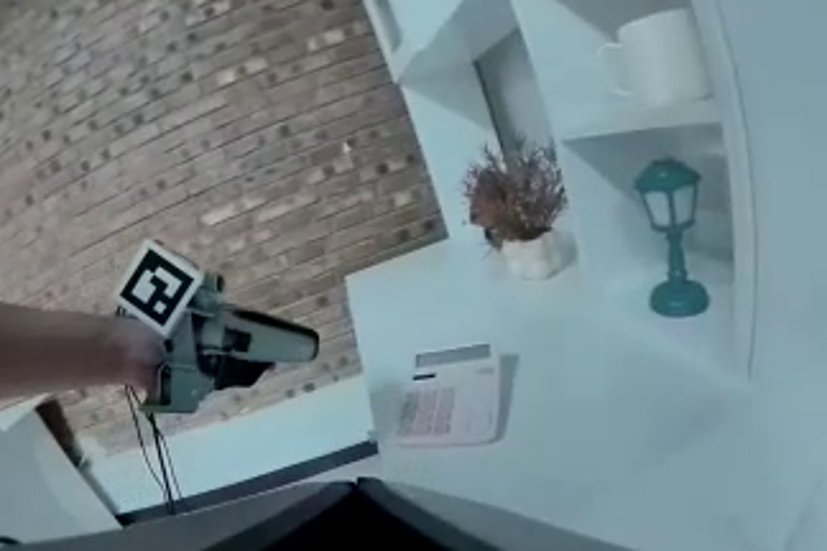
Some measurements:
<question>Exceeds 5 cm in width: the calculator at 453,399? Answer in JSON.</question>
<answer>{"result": true}</answer>
